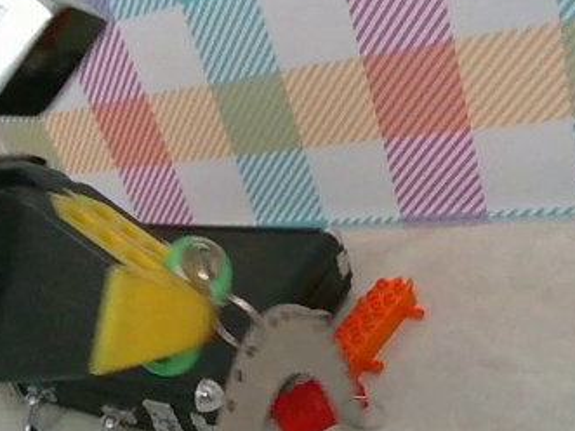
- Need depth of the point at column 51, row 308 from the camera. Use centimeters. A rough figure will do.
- Close to 20 cm.
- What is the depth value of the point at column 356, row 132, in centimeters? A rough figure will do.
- Around 69 cm.
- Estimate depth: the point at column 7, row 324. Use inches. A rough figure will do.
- The camera is 8 in from the point at column 7, row 324.
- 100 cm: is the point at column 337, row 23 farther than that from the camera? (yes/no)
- No
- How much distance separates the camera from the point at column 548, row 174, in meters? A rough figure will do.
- It's about 0.64 m away.
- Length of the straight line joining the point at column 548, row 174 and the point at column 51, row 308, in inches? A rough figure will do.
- ~21 in
